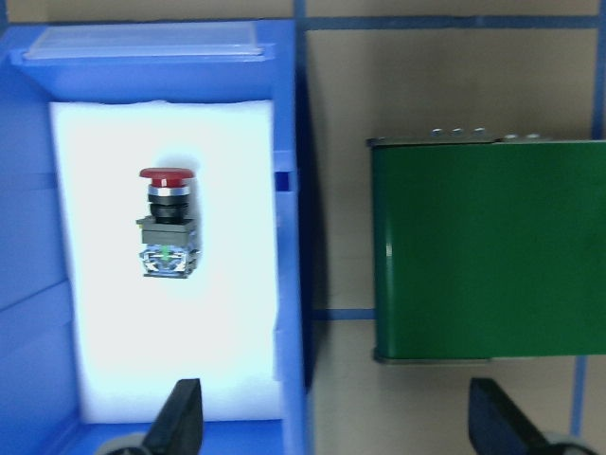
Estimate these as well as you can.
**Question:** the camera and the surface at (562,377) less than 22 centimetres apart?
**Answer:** No

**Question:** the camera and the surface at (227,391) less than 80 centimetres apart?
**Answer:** Yes

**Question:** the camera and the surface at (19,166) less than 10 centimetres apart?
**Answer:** No

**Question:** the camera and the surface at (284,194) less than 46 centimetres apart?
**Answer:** Yes

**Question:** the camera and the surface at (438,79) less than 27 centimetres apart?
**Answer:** No

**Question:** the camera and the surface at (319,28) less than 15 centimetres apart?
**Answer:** No

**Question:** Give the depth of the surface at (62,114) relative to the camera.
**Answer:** Approx. 32.6 centimetres

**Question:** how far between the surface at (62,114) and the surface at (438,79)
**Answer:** Approx. 29.2 centimetres

